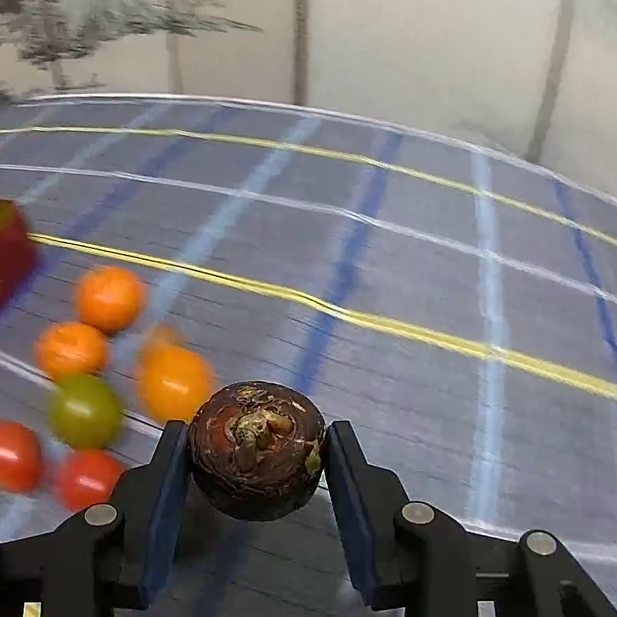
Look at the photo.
Prompt: Give me the width of the dark brown round fruit at pixel 256,461, please. Give it in m.
Response: 0.035 metres

Prompt: Compute the depth of the green tomato at pixel 85,410 in camera coordinates. Give it in m.
Response: 0.175 metres

